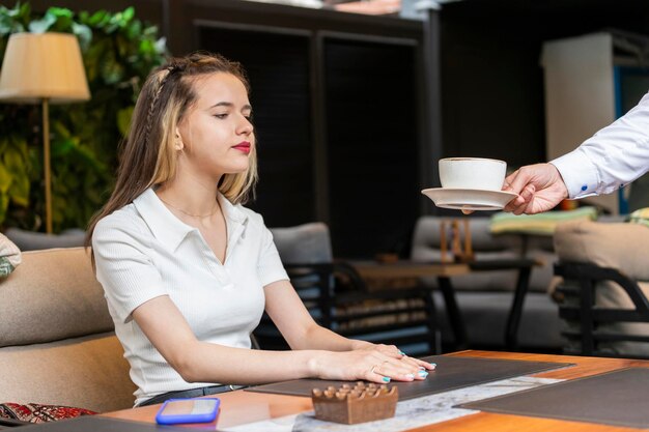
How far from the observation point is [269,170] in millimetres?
7984

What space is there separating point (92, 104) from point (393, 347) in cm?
509

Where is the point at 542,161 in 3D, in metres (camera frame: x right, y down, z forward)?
(2.03, -0.51, 10.00)

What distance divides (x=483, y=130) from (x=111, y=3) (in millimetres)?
3850

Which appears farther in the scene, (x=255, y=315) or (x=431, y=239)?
(x=431, y=239)

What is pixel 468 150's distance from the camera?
923cm

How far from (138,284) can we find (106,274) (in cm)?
11

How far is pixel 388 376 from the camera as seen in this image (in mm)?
1853

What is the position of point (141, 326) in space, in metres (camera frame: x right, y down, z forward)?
(-0.37, 0.22, 2.16)

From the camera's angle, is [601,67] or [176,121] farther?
[601,67]

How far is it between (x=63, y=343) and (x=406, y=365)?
108 centimetres

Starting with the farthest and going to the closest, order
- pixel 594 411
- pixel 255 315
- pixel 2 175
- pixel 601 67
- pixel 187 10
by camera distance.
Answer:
1. pixel 601 67
2. pixel 187 10
3. pixel 2 175
4. pixel 255 315
5. pixel 594 411

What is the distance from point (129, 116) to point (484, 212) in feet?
12.7

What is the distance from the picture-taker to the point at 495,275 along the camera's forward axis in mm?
7594

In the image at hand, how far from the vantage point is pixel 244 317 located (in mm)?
2377

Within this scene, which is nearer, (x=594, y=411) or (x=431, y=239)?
(x=594, y=411)

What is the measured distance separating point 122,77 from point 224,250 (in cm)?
446

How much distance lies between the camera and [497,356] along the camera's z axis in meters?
2.15

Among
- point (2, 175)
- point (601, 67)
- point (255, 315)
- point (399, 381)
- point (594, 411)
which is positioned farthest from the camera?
point (601, 67)

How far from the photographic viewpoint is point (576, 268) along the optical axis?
392cm

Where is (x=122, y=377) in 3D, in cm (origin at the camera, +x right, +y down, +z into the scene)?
(-50, 40, 266)

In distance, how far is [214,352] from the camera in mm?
2104

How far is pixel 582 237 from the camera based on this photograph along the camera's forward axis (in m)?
3.99
